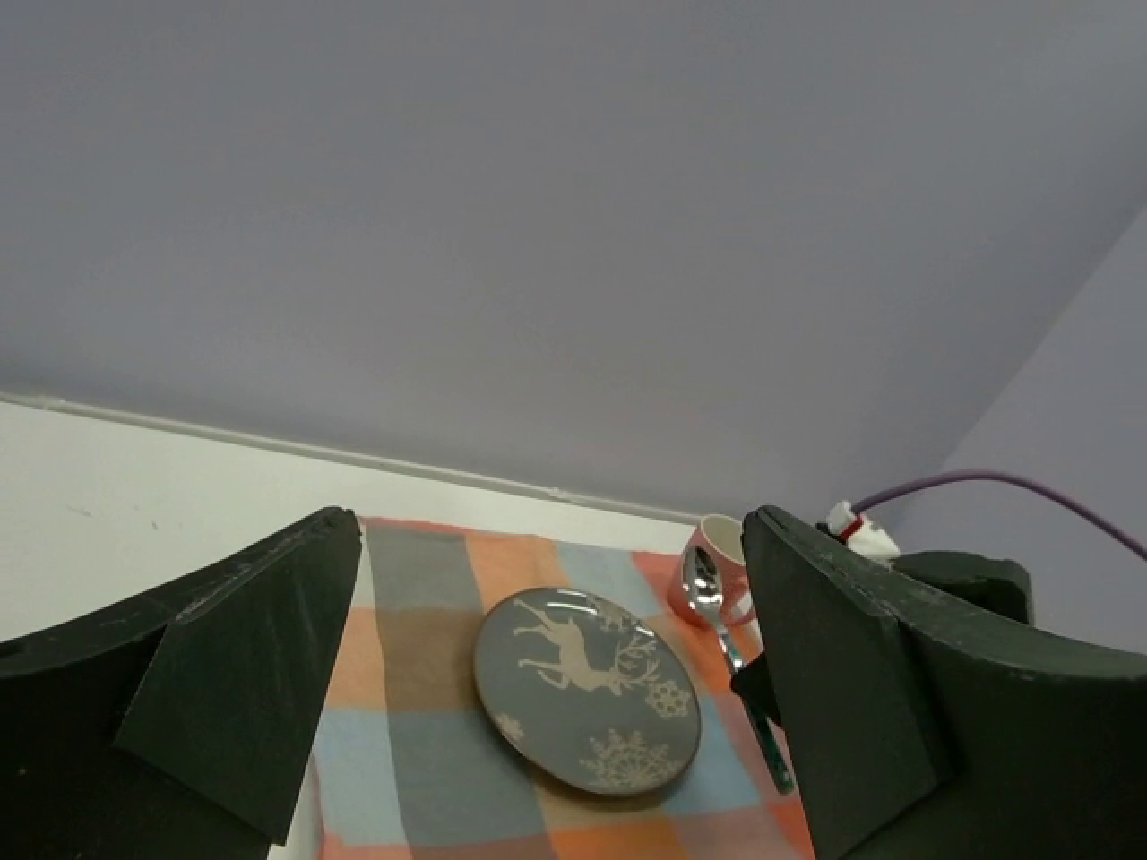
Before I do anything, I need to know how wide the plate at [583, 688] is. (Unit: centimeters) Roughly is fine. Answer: Best guess: 21 cm.
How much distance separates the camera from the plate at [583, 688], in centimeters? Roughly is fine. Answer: The plate at [583, 688] sits about 61 cm away.
